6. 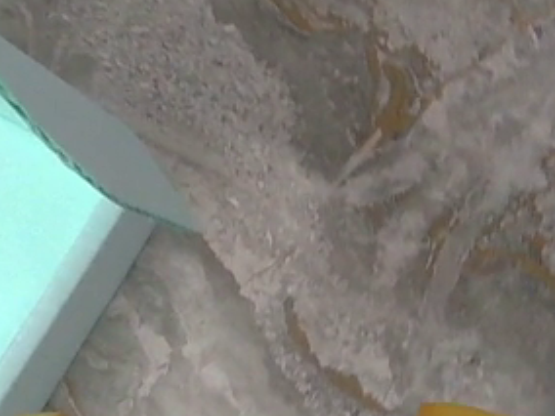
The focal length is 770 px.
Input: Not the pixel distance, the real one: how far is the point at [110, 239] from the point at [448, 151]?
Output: approximately 100 millimetres
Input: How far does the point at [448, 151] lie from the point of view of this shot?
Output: approximately 225 millimetres
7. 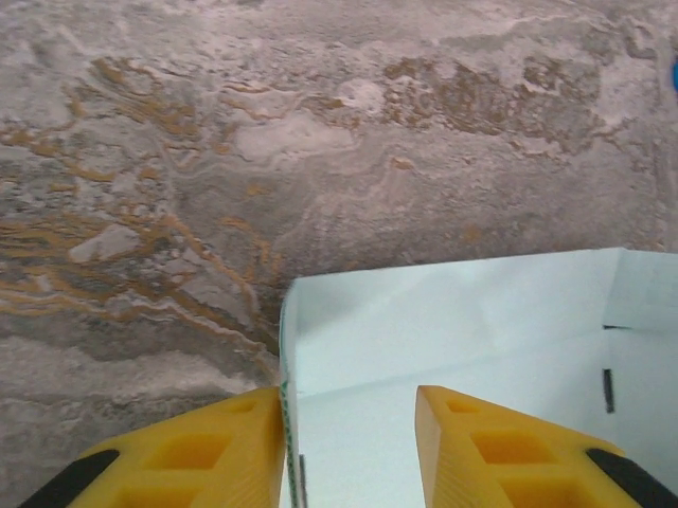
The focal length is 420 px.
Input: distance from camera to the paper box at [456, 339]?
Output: approximately 153 millimetres
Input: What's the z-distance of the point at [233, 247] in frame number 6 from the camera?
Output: approximately 221 millimetres
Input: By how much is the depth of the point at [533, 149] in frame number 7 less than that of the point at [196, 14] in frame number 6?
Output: 68 millimetres
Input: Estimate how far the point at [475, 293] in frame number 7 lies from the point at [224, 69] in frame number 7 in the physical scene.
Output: approximately 116 millimetres
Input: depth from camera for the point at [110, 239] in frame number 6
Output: approximately 198 millimetres
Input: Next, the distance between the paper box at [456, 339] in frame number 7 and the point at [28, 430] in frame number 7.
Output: approximately 131 millimetres
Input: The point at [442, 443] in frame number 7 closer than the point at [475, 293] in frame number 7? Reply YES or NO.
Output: YES
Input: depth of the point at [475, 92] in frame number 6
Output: approximately 230 millimetres
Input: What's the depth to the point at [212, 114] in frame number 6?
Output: approximately 234 millimetres
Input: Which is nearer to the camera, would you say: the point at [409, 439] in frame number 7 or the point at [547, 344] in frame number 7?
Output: the point at [409, 439] in frame number 7
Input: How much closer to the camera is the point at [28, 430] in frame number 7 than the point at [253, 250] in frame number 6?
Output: 118 millimetres
